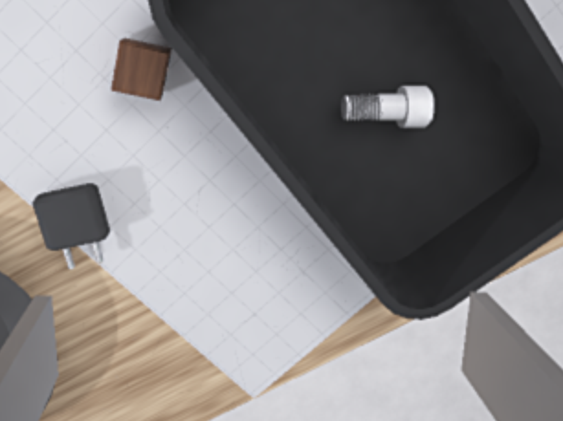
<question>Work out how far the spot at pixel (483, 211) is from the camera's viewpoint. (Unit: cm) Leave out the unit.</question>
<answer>38.3</answer>
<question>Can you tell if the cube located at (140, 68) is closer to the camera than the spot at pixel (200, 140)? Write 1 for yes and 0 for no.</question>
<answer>1</answer>
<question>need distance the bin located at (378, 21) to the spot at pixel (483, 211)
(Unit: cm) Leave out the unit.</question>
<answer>14.1</answer>
